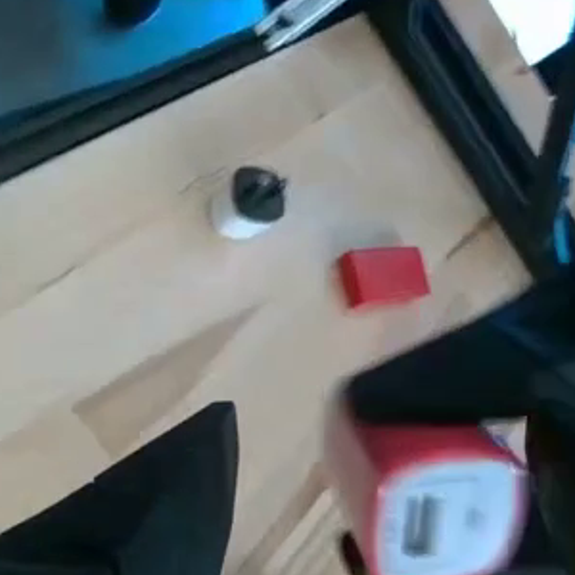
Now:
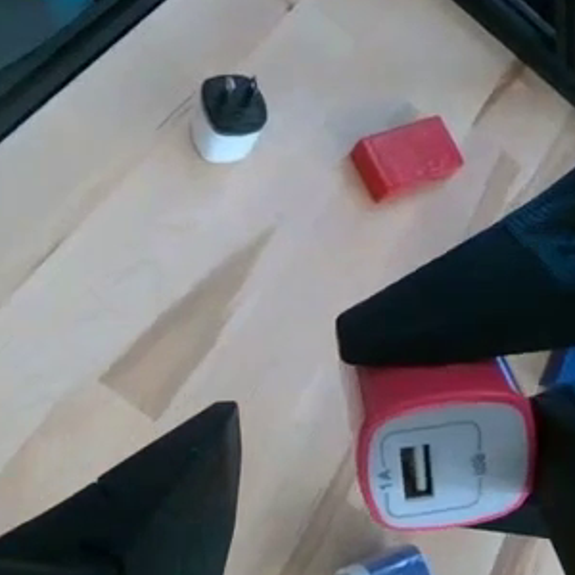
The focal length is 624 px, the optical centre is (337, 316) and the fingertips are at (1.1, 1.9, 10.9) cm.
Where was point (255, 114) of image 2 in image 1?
[274, 207]
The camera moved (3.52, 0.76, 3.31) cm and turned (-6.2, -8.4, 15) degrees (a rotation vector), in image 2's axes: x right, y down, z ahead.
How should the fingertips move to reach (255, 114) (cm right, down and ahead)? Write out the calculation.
Same point in image 1: (274, 207)
Lens distortion: small
With the camera's turn undone = (274, 207) rotated by (6.2, 8.4, -15) degrees = (329, 146)
Parallax in x = 329 - 255 = 74 px
Pixels from centre = 329 - 337 = -8 px
Depth = (focal length * move right - pixels from centre * move ahead) / parallax = (624 * 3.52 - (-8) * 3.31) / 74 = (2196.48 - (-26.48)) / 74 = 2222.96 / 74 = 30.0 cm
Right of the camera = (x - centre x) * depth / focal length = (255 - 337) * 30.0 / 624 = -3.9 cm
Down from the camera = (y - centre y) * depth / focal length = (114 - 316) * 30.0 / 624 = -9.7 cm
From the fingertips = (right, down, depth) - fingertips = (-3.9, -9.7, 30.0) - (1.1, 1.9, 10.9) = (-5.0, -11.6, 19.1) cm
Between the fingers? no
